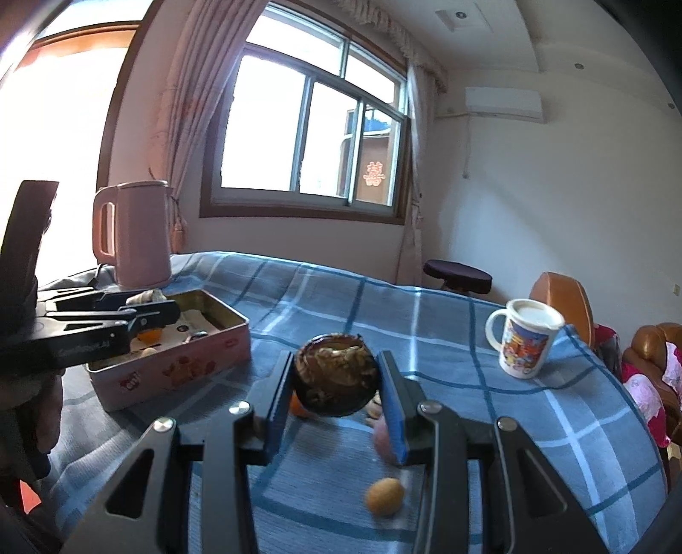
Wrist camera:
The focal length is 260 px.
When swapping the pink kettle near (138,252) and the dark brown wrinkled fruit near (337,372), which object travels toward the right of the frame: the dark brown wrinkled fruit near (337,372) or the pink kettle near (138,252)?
The pink kettle.
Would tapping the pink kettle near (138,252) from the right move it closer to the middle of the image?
No.
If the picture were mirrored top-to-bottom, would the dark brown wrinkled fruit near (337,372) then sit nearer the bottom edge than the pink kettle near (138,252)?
No.
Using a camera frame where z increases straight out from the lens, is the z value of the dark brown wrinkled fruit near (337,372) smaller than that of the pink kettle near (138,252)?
Yes.
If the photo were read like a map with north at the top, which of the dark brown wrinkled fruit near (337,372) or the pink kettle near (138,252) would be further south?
The dark brown wrinkled fruit.
